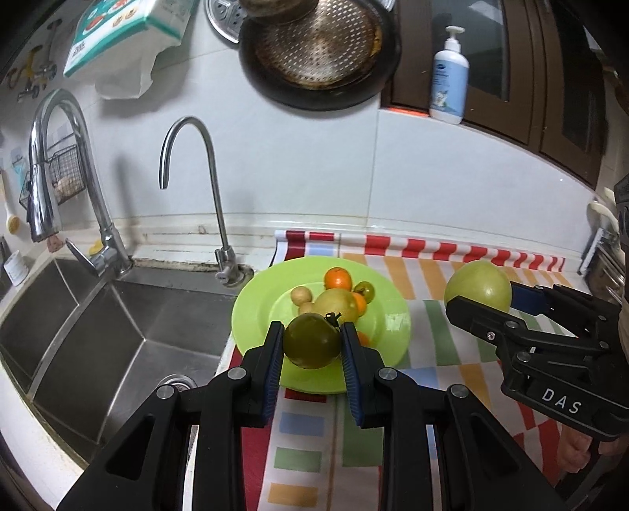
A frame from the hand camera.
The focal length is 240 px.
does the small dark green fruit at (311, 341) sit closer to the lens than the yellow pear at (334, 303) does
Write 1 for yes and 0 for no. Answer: 1
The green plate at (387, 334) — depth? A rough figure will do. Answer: The green plate at (387, 334) sits about 27 cm away.
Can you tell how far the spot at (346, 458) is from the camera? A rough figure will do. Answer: Roughly 16 cm from the viewpoint.
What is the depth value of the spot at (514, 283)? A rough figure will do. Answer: 13 cm or so.
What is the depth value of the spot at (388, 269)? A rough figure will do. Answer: I'd say 39 cm.
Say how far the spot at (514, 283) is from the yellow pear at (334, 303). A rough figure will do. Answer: About 17 cm, straight-line.
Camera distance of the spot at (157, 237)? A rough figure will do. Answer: Looks like 44 cm.
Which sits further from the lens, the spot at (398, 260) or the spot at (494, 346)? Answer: The spot at (398, 260) lies farther out.
